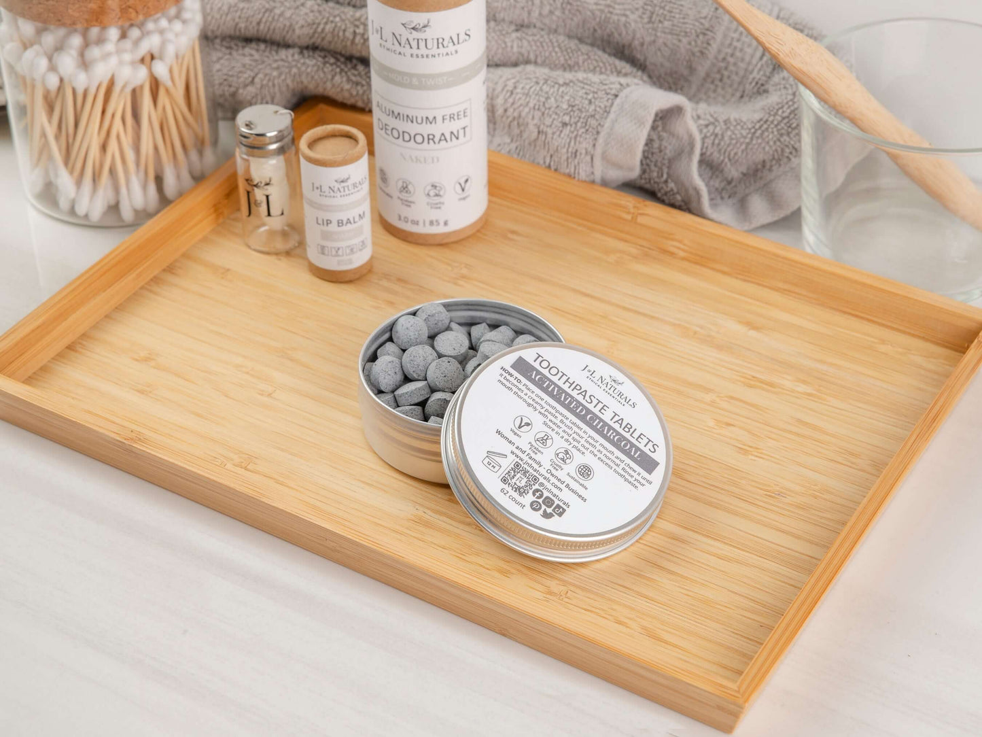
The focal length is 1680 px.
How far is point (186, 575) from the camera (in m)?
0.532
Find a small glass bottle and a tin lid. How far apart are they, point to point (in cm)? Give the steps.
Small glass bottle: pixel (269, 180), depth ≈ 62.7 cm
Tin lid: pixel (557, 451), depth ≈ 53.1 cm
Difference in the image plane ≈ 14.1 cm
Depth difference = 62.7 - 53.1 = 9.6 cm
Straight-line distance = √(difference in the image plane² + depth difference²) = √(14.1² + 9.6²) = 17.1 cm
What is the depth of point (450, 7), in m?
0.588
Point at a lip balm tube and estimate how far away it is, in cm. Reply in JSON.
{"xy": [336, 202], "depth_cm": 60.3}
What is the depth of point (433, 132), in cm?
61.3
